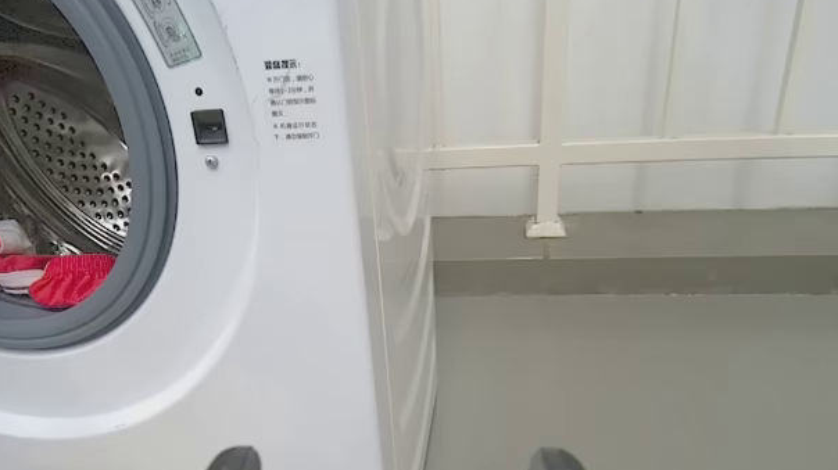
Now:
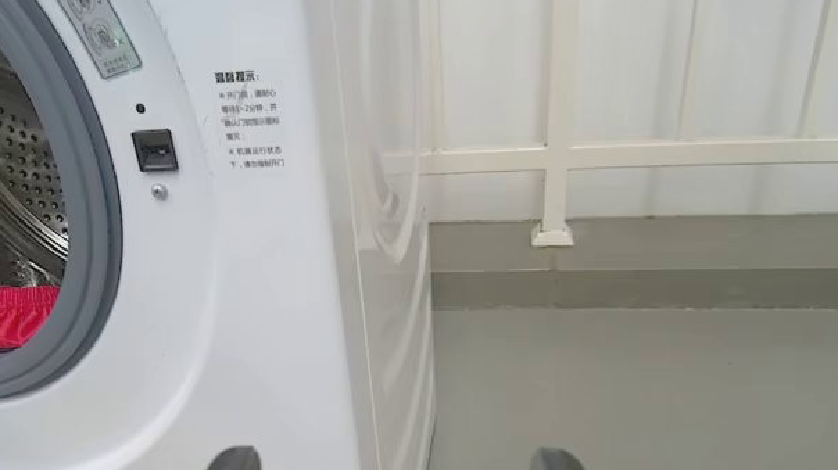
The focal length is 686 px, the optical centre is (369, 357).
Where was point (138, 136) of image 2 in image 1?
[195, 115]
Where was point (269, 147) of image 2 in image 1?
[307, 122]
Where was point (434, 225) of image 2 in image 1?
[435, 219]
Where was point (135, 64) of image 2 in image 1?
[196, 54]
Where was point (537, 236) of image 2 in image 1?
[531, 227]
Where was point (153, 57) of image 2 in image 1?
[212, 49]
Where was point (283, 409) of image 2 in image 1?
[311, 351]
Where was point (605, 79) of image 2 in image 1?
[596, 80]
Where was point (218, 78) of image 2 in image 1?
[267, 65]
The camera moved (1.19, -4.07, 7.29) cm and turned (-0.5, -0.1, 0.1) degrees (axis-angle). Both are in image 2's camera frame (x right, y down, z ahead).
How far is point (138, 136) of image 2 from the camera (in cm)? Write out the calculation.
Match in image 1: (195, 115)
Lens distortion: small
Corrected for the turn = (195, 115) rotated by (0.5, 0.1, -0.1) degrees = (195, 109)
Disparity in x = 195 − 138 = 57 px
Pixels from centre = 195 − 369 = -174 px
Depth = (focal length × move right − pixels from centre × move ahead) / disparity = (686 × 1.19 − (-174) × 7.29) / 57 = (816.34 − (-1268.46)) / 57 = 2084.8 / 57 = 36.6 cm
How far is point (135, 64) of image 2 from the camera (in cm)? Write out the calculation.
Match in image 1: (196, 54)
Lens distortion: small
Corrected for the turn = (196, 54) rotated by (0.5, 0.1, -0.1) degrees = (196, 47)
Disparity in x = 196 − 135 = 61 px
Pixels from centre = 196 − 369 = -173 px
Depth = (focal length × move right − pixels from centre × move ahead) / disparity = (686 × 1.19 − (-173) × 7.29) / 61 = (816.34 − (-1261.17)) / 61 = 2077.51 / 61 = 34.1 cm
